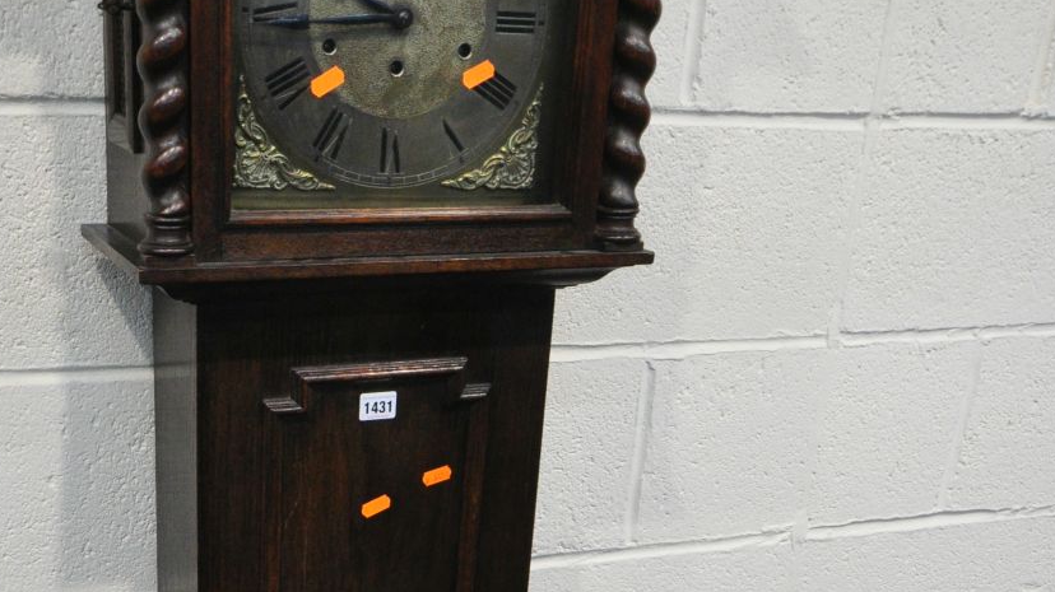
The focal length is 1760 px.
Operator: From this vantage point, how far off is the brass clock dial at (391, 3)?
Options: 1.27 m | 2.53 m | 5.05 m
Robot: 1.27 m
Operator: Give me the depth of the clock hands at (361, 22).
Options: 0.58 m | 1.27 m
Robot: 1.27 m
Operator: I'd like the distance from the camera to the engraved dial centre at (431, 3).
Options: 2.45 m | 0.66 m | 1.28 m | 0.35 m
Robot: 1.28 m
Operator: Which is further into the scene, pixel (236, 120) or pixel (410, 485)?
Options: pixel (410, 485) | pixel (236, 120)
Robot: pixel (410, 485)
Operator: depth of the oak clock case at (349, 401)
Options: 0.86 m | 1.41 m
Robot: 1.41 m
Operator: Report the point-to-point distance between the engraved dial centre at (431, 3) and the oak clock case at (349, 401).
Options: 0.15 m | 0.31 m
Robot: 0.31 m
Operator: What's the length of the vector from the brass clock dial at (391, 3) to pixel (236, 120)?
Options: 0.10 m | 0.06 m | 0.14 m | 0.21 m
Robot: 0.14 m
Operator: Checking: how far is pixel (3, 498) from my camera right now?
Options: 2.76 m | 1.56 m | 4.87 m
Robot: 1.56 m
